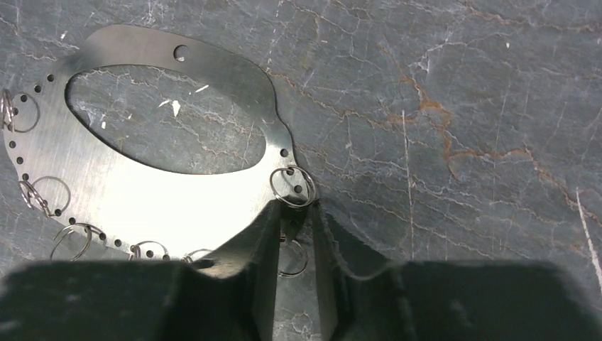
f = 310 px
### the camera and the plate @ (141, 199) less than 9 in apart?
Yep

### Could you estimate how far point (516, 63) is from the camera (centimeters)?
~14 cm

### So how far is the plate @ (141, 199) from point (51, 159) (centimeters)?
~6 cm

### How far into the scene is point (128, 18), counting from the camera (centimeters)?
~16 cm

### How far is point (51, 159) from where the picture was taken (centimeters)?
~17 cm

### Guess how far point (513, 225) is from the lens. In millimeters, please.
~147 mm

